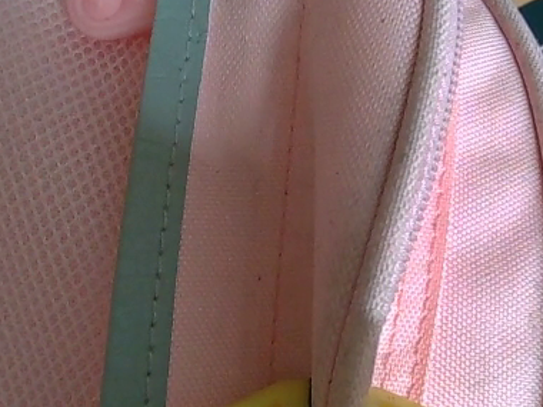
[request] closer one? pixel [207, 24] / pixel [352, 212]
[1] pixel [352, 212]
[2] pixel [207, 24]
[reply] 1
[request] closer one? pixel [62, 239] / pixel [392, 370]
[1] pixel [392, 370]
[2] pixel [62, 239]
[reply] 1
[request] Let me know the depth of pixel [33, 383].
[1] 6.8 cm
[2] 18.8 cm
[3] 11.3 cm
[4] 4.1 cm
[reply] 3
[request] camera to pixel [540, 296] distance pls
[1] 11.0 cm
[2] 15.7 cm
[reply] 1
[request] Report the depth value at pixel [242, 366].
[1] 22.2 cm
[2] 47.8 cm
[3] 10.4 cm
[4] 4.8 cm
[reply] 3
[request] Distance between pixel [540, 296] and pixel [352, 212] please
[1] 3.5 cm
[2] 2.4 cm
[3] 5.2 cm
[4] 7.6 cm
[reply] 3
